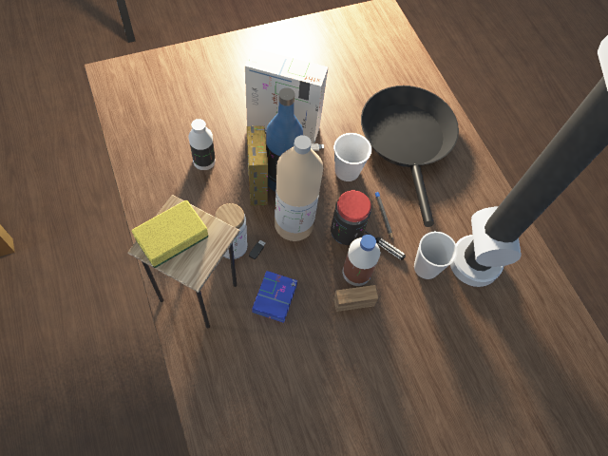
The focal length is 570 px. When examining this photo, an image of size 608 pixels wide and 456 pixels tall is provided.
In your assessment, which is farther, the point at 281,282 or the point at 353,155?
the point at 353,155

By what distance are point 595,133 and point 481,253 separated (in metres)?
0.373

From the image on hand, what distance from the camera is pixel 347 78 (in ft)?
4.925

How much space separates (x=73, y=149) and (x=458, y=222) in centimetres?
179.2

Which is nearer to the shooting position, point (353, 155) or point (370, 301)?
point (370, 301)

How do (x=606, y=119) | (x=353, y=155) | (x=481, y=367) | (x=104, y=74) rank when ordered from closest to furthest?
(x=606, y=119), (x=481, y=367), (x=353, y=155), (x=104, y=74)

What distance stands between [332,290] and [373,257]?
0.458ft

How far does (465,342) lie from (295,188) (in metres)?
0.483

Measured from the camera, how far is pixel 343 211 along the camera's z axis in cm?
117.6

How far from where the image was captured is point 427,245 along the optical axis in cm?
123.5

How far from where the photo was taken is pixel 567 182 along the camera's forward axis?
91.5 cm

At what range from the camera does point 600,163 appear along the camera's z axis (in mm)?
2607

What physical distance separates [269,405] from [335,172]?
0.553m

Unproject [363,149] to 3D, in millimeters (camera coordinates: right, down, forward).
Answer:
(137, -181, 1322)

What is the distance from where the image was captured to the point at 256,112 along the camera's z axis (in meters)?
1.348

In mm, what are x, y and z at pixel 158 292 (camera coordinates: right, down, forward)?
(-290, 127, 1139)

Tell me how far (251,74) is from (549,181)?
2.140 ft

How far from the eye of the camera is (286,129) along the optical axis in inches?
44.87

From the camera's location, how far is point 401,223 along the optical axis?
1.312 metres

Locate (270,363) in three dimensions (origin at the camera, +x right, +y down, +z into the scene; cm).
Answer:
(-6.7, 27.1, 114.6)

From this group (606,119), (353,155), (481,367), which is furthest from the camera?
(353,155)

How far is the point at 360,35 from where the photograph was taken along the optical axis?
1575 mm
